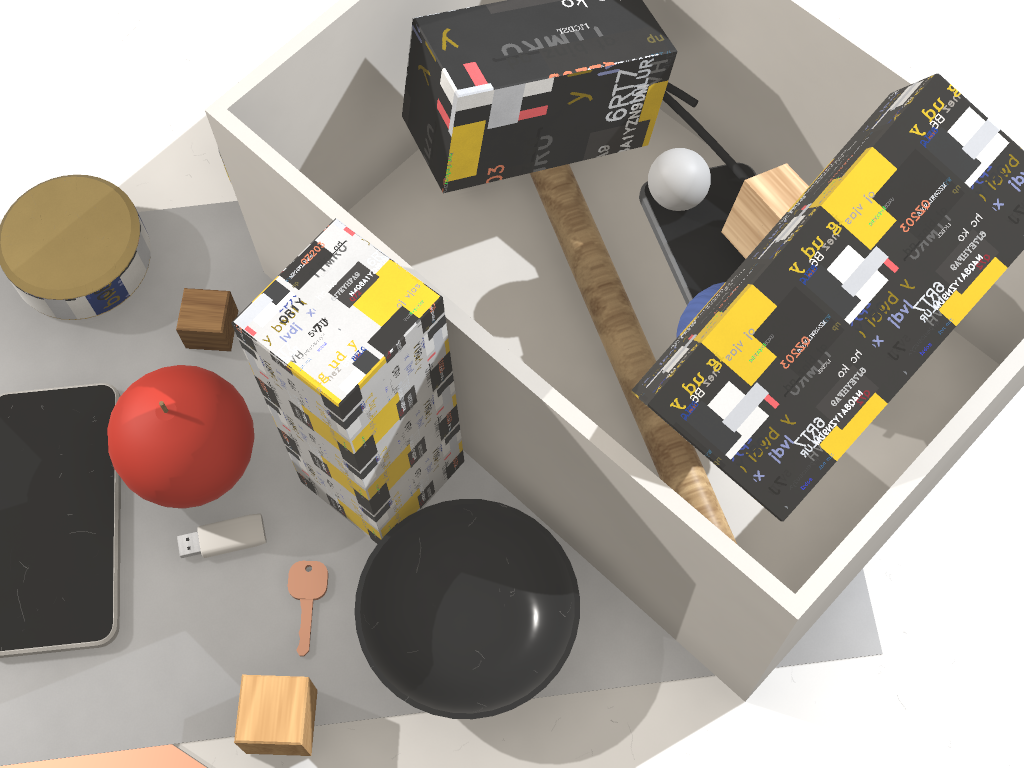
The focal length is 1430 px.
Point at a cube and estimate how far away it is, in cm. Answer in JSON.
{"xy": [207, 319], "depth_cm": 82.9}
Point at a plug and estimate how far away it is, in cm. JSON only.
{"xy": [223, 537], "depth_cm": 79.6}
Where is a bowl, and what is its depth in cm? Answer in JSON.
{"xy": [467, 609], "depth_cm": 78.0}
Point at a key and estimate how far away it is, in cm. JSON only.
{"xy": [307, 593], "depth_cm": 78.6}
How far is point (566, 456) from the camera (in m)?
0.68
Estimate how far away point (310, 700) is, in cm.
74.5
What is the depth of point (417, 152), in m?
0.90
